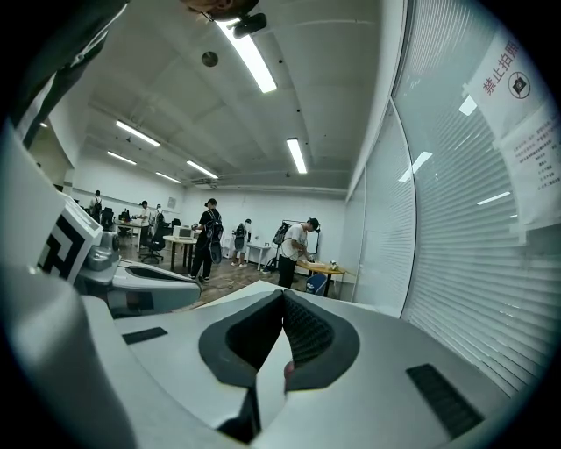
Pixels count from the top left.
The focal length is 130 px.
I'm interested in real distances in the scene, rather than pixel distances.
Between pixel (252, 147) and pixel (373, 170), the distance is 11.8 ft.
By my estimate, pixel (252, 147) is 12.1 ft from the camera.
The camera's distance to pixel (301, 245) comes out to 7.6 ft.
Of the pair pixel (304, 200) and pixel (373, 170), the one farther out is pixel (304, 200).
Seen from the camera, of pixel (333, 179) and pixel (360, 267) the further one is pixel (333, 179).
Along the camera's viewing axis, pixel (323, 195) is 13.8 ft out.
